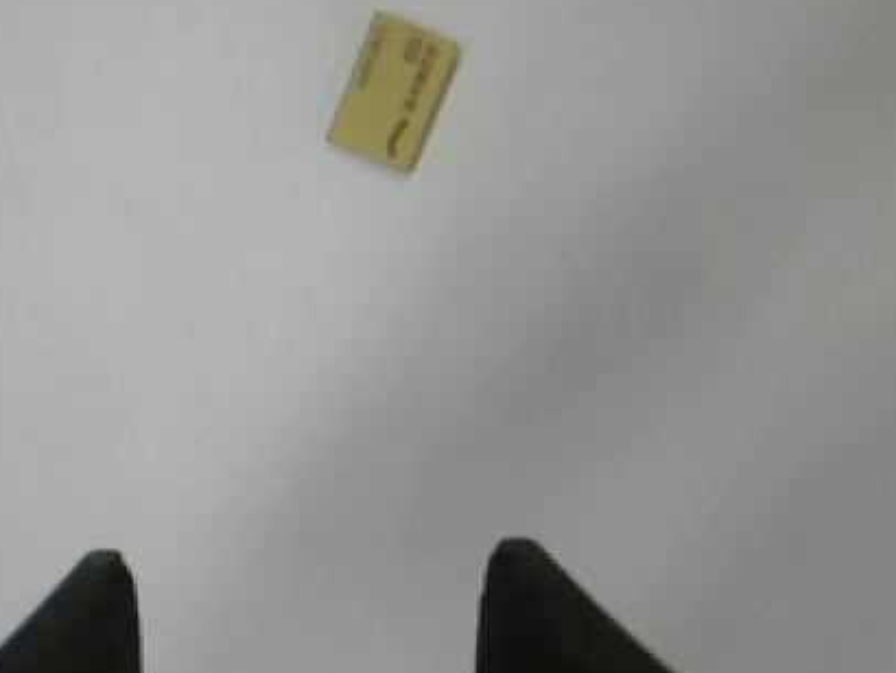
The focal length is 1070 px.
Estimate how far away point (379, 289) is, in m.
0.269
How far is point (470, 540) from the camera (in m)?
0.285
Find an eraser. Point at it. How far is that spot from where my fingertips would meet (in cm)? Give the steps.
Where the fingertips would meet: pixel (311, 628), depth ≈ 12.1 cm
Eraser: pixel (396, 88), depth ≈ 24.6 cm
Ahead = object depth - fingertip depth = 24.6 - 12.1 = 12.5 cm
Right of the fingertips ≈ 1.8 cm
Down from the fingertips ≈ -9.8 cm
Straight-line distance = √(ahead² + right² + down²) = √(12.5² + 1.8² + (-9.8)²) = 16.0 cm
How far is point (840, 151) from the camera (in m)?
0.259
